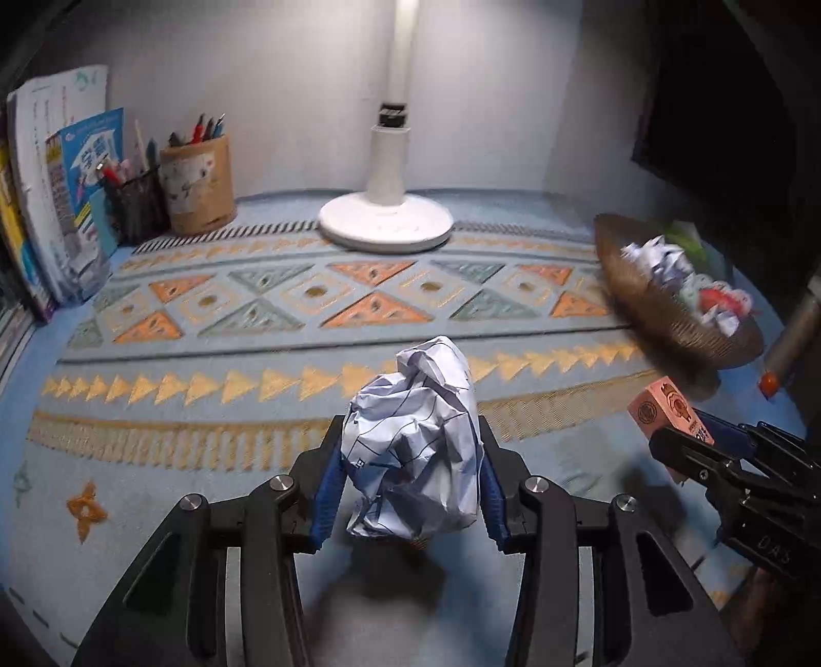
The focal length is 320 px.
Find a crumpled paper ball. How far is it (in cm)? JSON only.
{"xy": [418, 442], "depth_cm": 9.0}
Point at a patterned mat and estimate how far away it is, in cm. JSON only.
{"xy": [206, 359], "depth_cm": 19.2}
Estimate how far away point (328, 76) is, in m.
0.29
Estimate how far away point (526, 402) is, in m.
0.20
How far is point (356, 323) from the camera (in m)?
0.24
